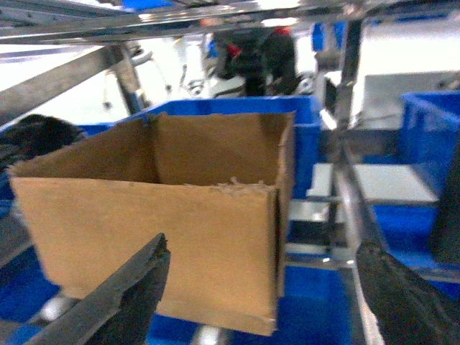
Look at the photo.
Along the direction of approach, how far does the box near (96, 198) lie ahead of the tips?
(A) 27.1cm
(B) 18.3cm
B
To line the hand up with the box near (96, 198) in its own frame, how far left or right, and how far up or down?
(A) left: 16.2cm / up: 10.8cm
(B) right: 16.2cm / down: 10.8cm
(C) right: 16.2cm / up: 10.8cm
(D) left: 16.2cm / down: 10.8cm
D
